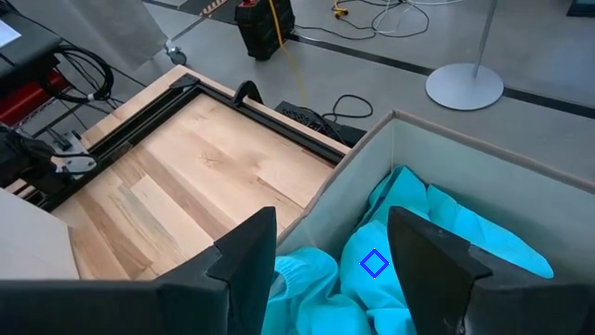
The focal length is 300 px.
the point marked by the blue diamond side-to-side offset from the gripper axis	Right: 5.7 cm
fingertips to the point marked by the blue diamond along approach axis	13.0 cm
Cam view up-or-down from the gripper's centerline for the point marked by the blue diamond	Down
